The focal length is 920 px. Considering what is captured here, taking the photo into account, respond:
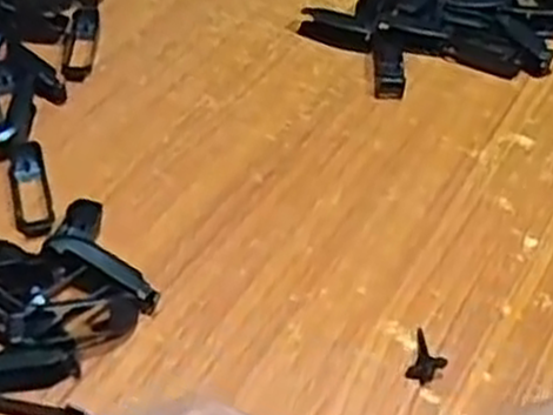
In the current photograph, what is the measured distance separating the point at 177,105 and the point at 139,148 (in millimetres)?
40

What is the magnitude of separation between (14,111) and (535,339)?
11.81 inches

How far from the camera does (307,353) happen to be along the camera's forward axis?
0.41m

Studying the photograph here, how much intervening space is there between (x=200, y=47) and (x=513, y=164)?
0.657ft

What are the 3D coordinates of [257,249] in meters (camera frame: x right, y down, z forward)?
(-0.009, 0.020, 0.454)

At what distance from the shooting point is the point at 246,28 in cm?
57.2

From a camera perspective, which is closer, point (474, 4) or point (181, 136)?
point (181, 136)

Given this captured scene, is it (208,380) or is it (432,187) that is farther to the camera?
(432,187)

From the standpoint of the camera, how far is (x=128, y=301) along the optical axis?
41.6 cm

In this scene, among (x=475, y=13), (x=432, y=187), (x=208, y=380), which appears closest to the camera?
(x=208, y=380)

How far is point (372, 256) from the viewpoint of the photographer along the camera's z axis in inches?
17.91

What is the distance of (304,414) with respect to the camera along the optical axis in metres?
0.40

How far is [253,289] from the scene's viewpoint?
0.44 meters

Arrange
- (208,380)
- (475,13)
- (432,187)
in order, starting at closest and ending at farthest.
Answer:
(208,380) → (432,187) → (475,13)

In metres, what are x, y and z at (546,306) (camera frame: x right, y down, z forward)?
(0.128, 0.047, 0.436)

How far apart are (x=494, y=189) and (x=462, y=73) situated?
99 millimetres

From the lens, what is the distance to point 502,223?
46.7 cm

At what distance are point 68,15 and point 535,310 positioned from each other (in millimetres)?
326

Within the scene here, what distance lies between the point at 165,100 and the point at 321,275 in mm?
151

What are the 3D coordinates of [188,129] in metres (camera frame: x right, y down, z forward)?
(-0.048, -0.043, 0.511)

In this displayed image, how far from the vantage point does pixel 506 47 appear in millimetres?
543

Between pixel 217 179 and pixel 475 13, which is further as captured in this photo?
pixel 475 13

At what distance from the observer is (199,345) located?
0.42m
